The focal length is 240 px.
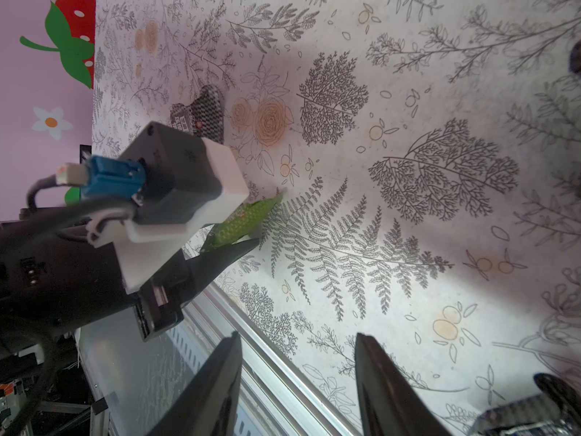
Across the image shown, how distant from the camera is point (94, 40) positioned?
0.520 meters

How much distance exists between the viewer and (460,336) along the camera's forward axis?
0.143 metres

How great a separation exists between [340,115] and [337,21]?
62 mm

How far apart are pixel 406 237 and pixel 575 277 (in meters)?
0.075

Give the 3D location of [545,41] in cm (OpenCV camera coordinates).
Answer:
(12.0, -7.7, 11.1)

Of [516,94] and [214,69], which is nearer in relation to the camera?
[516,94]

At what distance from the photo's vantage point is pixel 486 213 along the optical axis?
0.429 feet

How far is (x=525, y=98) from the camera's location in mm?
117

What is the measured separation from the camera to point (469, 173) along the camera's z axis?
0.439 ft

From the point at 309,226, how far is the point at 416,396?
0.468ft

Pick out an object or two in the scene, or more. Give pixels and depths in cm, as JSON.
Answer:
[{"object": "green cookie", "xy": [249, 219], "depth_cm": 21.3}, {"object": "black cookie", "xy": [200, 112], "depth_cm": 26.1}]

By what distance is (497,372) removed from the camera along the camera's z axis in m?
0.133

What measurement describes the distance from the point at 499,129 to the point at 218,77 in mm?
247

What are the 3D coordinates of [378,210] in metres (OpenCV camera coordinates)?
(0.061, -0.005, 0.167)

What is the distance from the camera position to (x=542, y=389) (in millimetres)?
109

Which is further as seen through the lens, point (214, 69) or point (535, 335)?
point (214, 69)

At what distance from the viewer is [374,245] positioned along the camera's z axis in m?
0.171

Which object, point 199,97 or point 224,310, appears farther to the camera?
point 224,310
